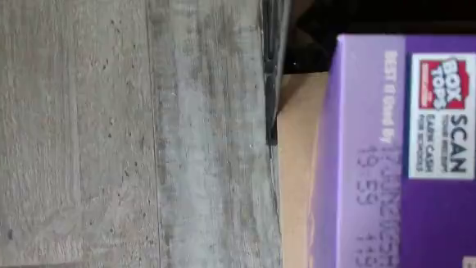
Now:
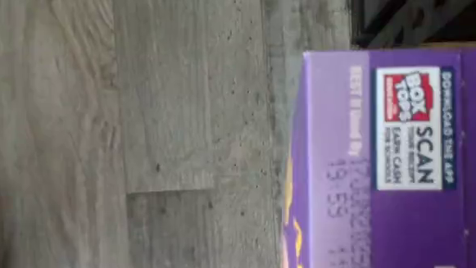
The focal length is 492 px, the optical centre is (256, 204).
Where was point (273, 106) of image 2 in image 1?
[162, 154]
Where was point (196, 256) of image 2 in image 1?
out of view
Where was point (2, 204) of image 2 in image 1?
out of view
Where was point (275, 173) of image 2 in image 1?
[165, 241]
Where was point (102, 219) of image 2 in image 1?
out of view
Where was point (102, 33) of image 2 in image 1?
out of view
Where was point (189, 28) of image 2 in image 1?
[54, 55]
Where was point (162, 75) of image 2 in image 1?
[19, 115]
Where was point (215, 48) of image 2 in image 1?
[86, 80]
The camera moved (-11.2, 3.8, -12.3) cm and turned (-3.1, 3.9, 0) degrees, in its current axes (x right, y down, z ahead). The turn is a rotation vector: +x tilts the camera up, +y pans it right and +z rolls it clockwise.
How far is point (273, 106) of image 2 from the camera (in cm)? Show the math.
In image 1: (162, 154)
Lens distortion: small
Without the rotation = (162, 154) rotated by (3.1, -3.9, 0) degrees = (126, 126)
Disparity in x = 126 - 273 = -147 px
Pixels from centre = 126 - 256 = -130 px
Depth = (focal length * move right - pixels from centre * move ahead) / disparity = (492 * (-11.2) - (-130) * (-12.3)) / (-147) = (-5510.4 - 1599) / (-147) = -7109.4 / (-147) = 48.4 cm
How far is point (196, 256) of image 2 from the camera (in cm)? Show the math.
In image 1: out of view, so can't triangulate
Depth ≈ 48.2 cm
